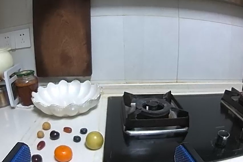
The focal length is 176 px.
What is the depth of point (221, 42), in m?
0.718
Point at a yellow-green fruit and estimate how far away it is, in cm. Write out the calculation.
Pixel: (94, 140)
Edge pixels: (94, 130), (94, 150)
Apparent span = 150 - 130 = 20 px
Physical span ~ 5.1 cm
Distance = focal length * physical span / apparent span = 176 * 5.1 / 20 = 44.9 cm
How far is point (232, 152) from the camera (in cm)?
36.0
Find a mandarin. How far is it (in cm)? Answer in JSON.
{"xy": [63, 153], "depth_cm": 39.7}
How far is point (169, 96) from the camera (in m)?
0.646
